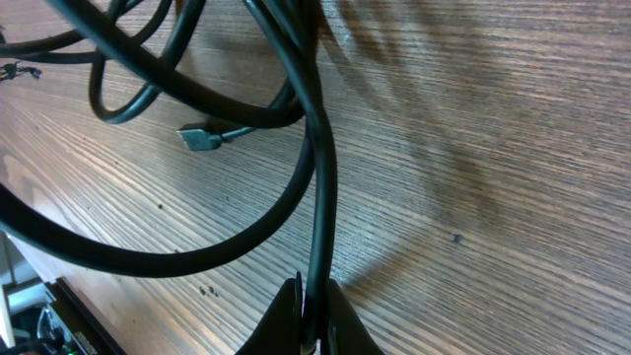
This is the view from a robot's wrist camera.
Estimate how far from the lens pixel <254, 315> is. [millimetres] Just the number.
191
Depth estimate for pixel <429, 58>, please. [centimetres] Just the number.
11
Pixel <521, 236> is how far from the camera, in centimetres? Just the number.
10
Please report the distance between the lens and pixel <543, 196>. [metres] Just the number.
0.10
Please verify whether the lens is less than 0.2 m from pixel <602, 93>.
Yep
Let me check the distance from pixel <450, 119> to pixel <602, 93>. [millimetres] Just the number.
39
